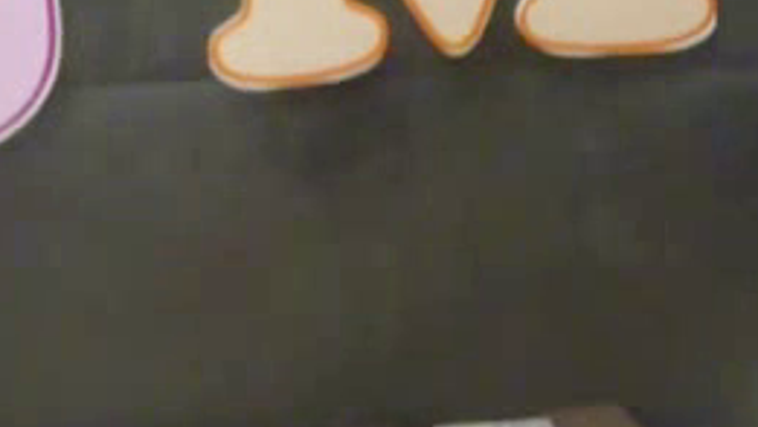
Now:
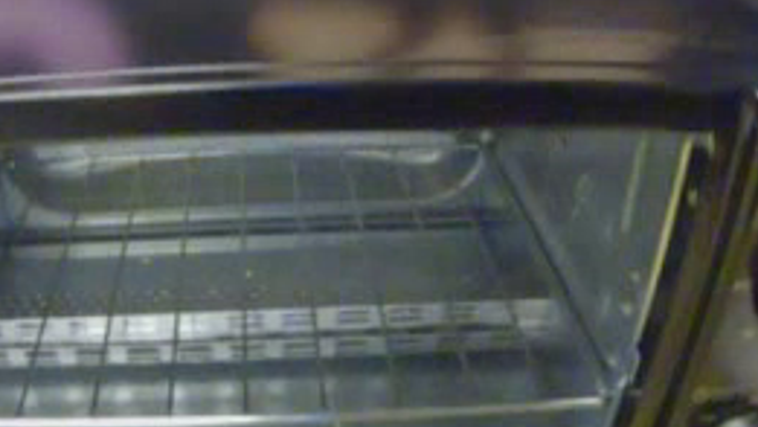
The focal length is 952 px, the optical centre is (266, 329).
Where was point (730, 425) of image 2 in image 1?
out of view
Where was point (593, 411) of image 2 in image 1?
out of view
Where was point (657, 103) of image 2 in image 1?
out of view
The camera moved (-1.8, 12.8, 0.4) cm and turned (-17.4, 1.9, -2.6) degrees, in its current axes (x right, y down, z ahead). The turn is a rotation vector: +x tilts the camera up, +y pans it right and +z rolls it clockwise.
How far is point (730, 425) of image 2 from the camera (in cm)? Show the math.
Same point in image 1: out of view, so can't triangulate
Estimated depth ~ 28.3 cm
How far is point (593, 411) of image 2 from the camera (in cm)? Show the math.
Same point in image 1: out of view, so can't triangulate
Estimated depth ~ 32.0 cm
